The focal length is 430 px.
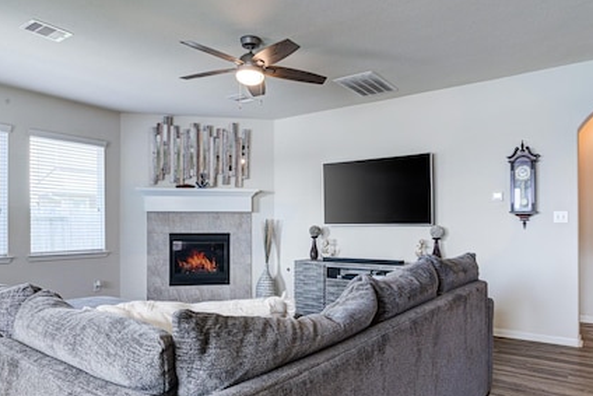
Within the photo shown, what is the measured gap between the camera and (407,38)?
3.49 m

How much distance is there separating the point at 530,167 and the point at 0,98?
17.9ft

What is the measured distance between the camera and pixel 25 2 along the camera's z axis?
2.97m

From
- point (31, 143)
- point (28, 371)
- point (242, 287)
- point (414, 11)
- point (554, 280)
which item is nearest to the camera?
point (28, 371)

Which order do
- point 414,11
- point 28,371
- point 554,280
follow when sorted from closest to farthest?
1. point 28,371
2. point 414,11
3. point 554,280

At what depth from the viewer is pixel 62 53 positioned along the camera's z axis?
3.85 metres

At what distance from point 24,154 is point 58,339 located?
4.30m

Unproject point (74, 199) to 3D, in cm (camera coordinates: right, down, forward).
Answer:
(-267, 3, 532)

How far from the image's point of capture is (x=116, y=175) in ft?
18.9

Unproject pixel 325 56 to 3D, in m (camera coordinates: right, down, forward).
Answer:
(0.26, -1.23, 3.86)

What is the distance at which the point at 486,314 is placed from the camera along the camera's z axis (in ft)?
9.01

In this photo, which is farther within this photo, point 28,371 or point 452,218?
point 452,218

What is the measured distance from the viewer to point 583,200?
501 centimetres

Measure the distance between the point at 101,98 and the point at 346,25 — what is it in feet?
10.7

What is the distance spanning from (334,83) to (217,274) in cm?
302

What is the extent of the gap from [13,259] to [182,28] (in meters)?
3.20

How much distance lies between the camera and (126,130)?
5852mm

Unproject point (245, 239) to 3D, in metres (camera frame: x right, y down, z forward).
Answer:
(-0.70, 0.59, 6.02)

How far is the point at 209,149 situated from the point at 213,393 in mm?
5222

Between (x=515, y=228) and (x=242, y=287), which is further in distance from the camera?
(x=242, y=287)

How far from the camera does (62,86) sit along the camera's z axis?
4711 millimetres

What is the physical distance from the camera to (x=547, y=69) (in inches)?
165
